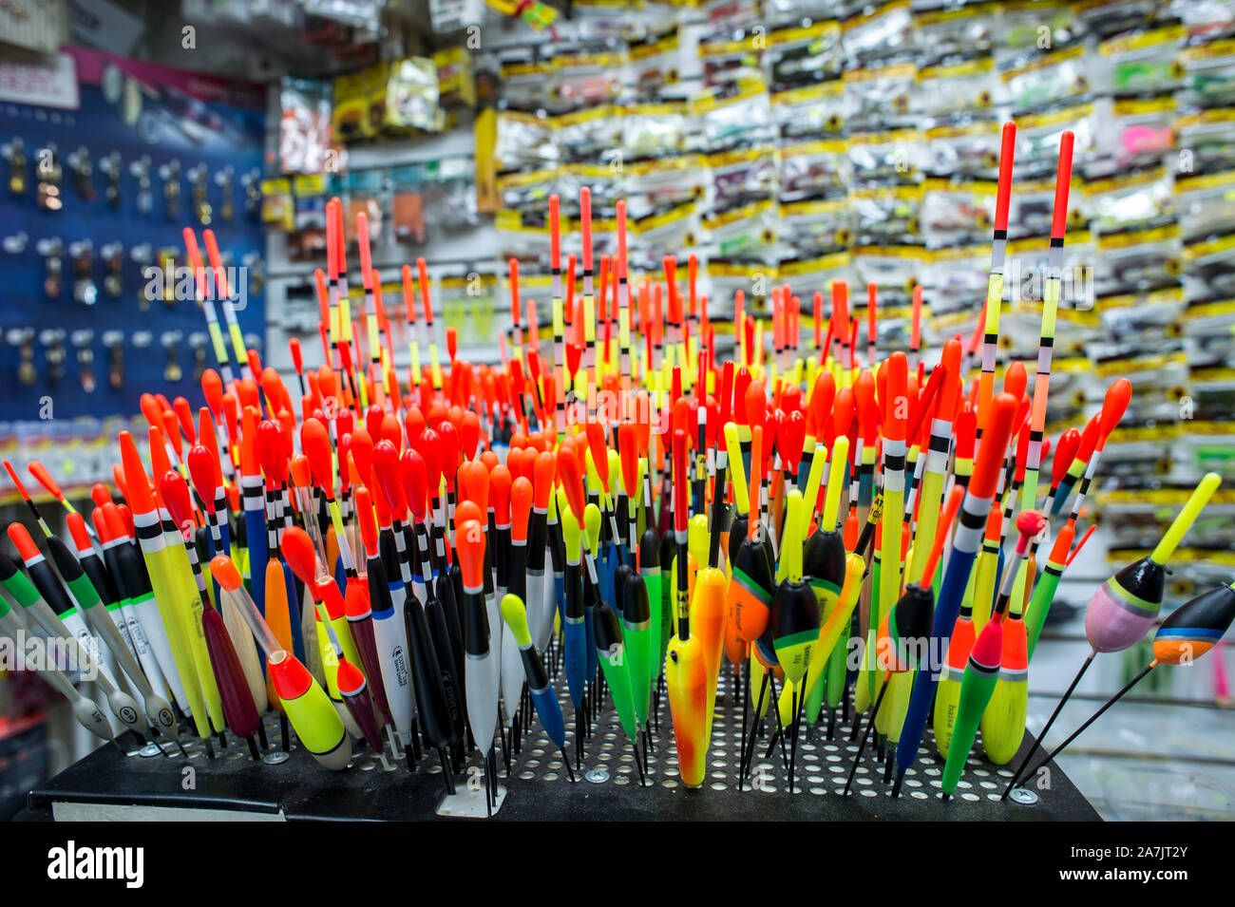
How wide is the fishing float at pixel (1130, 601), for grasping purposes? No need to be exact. Close to 30mm.
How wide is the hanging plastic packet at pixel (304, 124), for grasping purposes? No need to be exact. Close to 92mm.
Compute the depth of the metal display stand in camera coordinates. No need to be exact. Approximately 450mm.
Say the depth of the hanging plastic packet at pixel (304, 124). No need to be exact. 1530mm, roughly.
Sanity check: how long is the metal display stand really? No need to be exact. Best guess, 550mm.
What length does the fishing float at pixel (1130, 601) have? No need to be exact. Probably 184mm.
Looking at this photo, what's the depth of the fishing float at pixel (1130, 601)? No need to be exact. Around 420mm.
